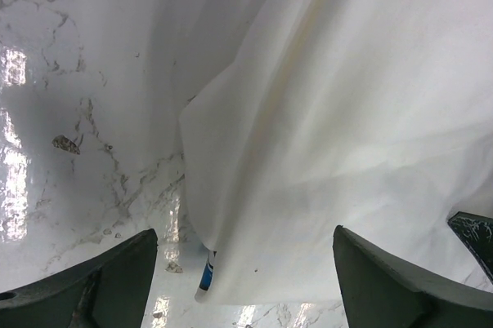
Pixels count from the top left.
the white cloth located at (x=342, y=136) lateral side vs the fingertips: right
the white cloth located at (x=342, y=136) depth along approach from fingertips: 4.5 cm
